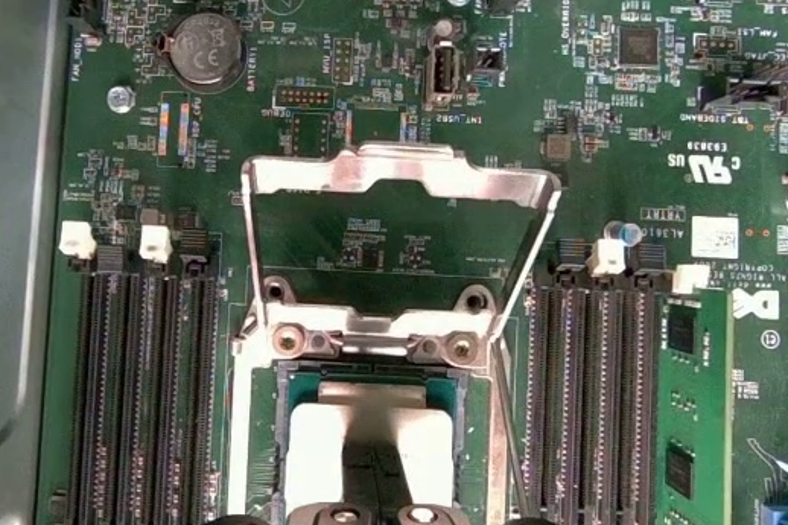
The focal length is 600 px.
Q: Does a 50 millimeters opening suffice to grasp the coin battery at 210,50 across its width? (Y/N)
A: Y
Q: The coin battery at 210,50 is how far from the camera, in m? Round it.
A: around 0.17 meters
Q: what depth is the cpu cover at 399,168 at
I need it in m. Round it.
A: around 0.11 meters
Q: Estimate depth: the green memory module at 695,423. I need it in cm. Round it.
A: around 14 centimeters
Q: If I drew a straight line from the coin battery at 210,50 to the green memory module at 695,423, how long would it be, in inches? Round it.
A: around 6 inches
